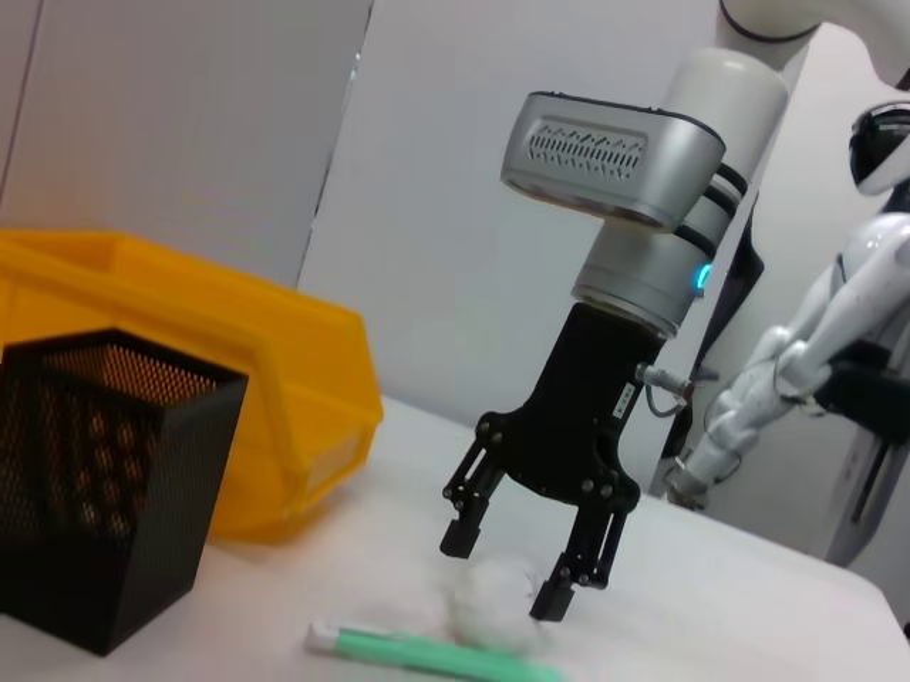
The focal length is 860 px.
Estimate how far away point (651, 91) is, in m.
0.796
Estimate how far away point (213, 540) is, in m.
0.467
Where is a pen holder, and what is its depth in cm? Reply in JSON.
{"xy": [118, 422], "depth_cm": 32.9}
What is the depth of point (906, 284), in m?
1.775
